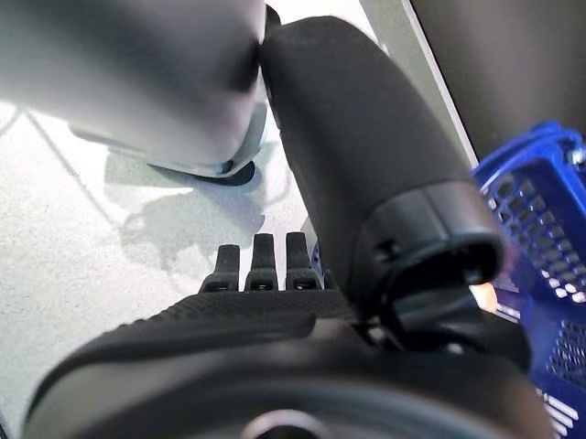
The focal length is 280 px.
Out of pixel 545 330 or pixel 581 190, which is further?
pixel 545 330

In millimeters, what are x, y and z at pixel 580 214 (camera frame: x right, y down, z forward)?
(326, 1, 308)

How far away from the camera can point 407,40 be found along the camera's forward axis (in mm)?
563

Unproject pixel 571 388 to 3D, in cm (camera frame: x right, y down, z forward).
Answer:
(42.5, 26.5, 40.6)

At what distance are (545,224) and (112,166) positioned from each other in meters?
0.62

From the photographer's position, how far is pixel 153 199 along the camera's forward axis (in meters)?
0.46

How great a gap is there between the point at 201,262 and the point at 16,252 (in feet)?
0.88

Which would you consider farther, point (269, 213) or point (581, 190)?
point (269, 213)

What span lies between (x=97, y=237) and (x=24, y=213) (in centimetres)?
10.4

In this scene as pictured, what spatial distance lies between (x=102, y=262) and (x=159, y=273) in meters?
0.09

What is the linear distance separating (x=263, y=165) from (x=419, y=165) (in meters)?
0.46

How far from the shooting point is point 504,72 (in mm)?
495

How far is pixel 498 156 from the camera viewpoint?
0.25 m

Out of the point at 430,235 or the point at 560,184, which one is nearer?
the point at 430,235

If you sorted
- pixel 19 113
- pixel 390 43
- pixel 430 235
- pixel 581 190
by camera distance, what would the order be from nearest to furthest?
pixel 430 235 → pixel 581 190 → pixel 19 113 → pixel 390 43

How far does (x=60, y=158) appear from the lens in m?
0.42

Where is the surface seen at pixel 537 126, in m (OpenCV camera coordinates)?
(0.249, -0.087, 0.278)

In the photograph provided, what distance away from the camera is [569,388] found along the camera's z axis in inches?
16.03

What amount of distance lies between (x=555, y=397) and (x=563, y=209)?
12.38 inches

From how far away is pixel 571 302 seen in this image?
0.43 metres

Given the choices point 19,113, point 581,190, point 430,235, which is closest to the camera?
point 430,235

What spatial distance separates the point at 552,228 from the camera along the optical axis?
349mm

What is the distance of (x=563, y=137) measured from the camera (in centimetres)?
26.6
